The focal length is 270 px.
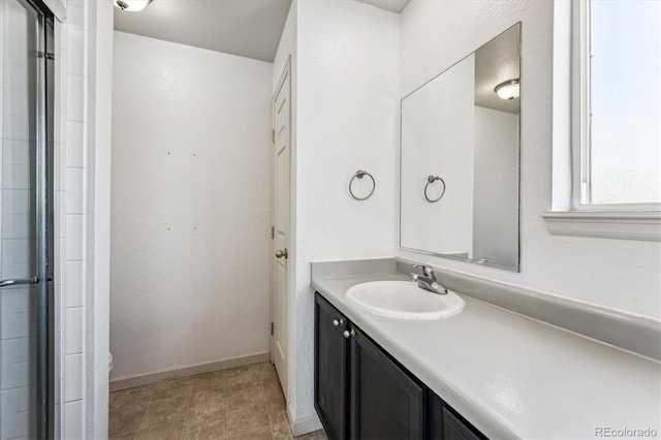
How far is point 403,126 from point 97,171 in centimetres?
147

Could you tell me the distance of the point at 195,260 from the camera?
2053 millimetres

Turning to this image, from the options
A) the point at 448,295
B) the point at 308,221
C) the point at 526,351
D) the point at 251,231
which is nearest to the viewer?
the point at 526,351

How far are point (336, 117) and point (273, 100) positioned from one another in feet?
3.05

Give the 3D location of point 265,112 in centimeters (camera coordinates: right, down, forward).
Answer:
(-53, -88, 223)

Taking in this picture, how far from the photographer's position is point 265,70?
7.33 feet

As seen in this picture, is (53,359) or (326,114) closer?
(53,359)

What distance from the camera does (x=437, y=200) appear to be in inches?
55.9

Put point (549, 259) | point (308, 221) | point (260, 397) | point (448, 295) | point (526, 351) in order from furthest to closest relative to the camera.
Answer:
point (260, 397) → point (308, 221) → point (448, 295) → point (549, 259) → point (526, 351)

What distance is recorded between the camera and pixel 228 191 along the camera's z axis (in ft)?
7.01

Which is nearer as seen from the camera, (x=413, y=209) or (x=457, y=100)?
(x=457, y=100)

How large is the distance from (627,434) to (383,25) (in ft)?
6.26

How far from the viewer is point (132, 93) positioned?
1888 mm

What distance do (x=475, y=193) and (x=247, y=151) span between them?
1682 millimetres

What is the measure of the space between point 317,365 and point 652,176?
1.47 m

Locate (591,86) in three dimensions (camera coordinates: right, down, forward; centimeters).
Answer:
(80, -41, 84)

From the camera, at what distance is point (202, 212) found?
2.07m

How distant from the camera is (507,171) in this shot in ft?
3.40

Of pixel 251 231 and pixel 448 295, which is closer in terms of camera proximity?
pixel 448 295

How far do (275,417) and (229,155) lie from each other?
1.81 metres

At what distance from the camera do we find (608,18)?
80 cm

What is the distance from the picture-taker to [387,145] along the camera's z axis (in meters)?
1.63

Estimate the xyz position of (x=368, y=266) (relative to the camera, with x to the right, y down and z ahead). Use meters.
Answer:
(0.22, 0.27, 1.56)
